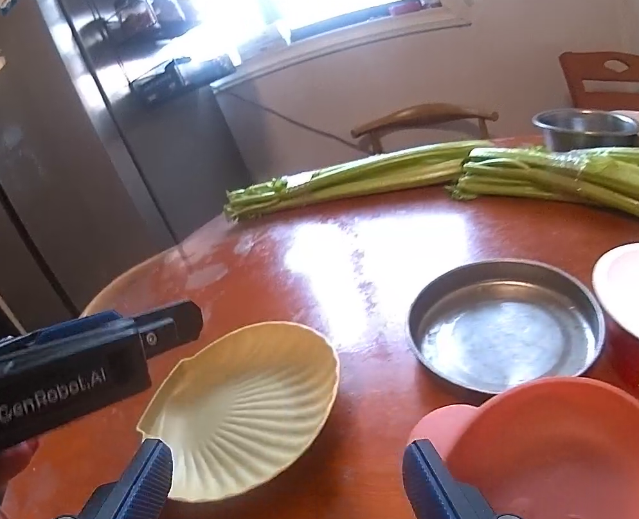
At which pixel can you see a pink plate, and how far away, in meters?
(575,467), 0.149 meters

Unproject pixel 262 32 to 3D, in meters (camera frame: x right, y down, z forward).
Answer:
(-0.181, -0.824, 1.243)

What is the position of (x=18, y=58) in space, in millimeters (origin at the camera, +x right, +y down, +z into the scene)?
(-715, -559, 688)

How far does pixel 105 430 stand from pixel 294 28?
1411 mm

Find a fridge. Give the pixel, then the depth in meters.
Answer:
(41, 158), 0.834 meters

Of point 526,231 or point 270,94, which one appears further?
point 270,94

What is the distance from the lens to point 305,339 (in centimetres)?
27.4

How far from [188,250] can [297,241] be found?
213 millimetres

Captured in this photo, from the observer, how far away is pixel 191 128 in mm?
1149

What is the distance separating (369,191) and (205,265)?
0.247m

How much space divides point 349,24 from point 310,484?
1417 millimetres

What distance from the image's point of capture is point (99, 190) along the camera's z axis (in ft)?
2.819

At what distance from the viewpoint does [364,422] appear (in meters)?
0.223

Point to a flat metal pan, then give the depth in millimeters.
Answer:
(504,325), 257 millimeters

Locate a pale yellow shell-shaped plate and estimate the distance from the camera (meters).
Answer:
(247, 409), 0.255 meters

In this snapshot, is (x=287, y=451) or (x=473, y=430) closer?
(x=473, y=430)

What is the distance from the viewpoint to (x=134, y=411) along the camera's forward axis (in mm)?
294

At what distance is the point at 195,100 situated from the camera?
119.0 centimetres

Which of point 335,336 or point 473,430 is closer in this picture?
point 473,430

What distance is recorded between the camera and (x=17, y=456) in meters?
0.097

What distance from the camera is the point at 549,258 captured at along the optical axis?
0.309 metres
